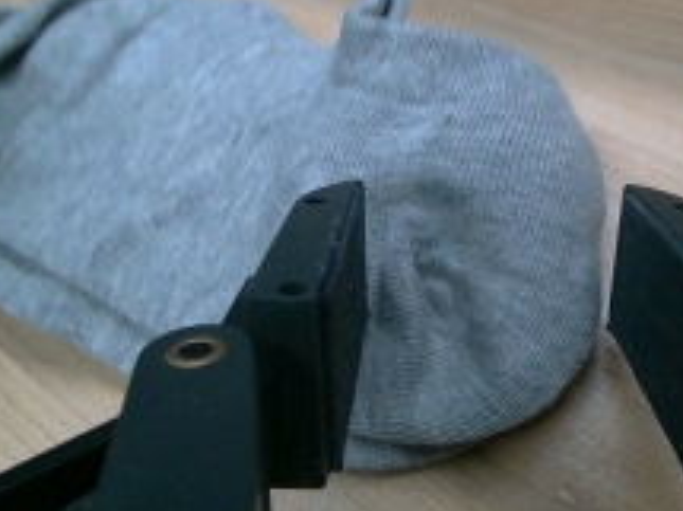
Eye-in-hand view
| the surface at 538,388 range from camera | 92 millimeters |
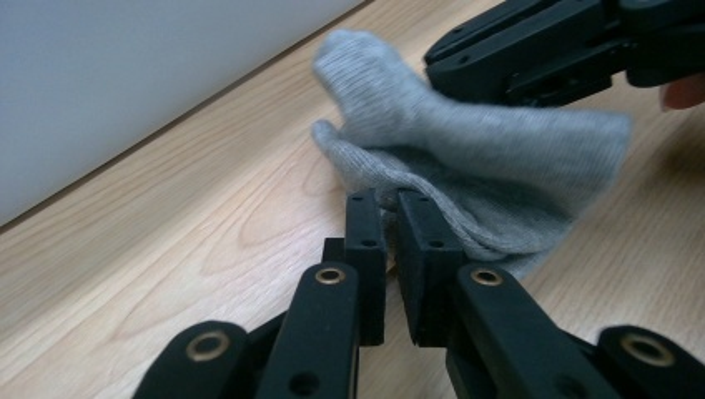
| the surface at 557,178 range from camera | 84 millimeters |
